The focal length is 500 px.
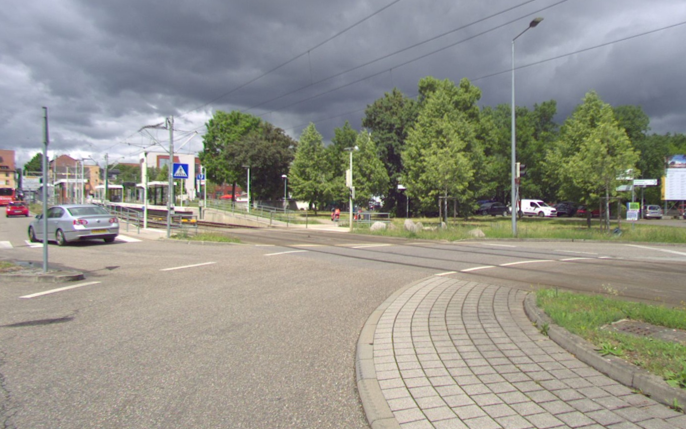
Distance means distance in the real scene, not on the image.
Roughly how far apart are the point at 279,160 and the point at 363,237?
32.5 m

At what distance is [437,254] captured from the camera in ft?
47.7

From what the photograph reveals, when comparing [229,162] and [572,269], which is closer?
[572,269]

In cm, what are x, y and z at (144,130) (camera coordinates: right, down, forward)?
(-1484, -617, 3921)

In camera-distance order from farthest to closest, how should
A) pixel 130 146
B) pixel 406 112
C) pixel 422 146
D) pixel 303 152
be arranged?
pixel 303 152, pixel 406 112, pixel 130 146, pixel 422 146

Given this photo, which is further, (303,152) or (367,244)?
(303,152)

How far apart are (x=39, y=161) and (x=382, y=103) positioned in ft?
128

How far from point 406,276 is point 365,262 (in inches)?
109

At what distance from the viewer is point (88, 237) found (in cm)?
1791

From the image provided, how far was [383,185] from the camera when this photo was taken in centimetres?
4065

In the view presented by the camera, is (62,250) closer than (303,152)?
Yes

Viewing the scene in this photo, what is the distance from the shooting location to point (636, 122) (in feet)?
152

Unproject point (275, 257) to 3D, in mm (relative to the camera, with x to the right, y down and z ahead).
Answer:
(-1810, 1132, 13926)

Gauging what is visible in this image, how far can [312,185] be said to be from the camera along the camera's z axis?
47798mm

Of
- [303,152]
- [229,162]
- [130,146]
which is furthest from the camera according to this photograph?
[229,162]

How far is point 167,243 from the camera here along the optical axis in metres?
19.4

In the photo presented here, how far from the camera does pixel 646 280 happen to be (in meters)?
8.71

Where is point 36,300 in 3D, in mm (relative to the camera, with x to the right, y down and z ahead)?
(-4847, 1326, 8541)

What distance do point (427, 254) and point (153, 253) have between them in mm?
8448

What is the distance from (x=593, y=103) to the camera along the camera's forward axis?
96.5ft

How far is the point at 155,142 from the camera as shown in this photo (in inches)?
1553

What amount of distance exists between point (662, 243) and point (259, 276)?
57.0ft

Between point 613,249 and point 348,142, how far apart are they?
41.8 meters
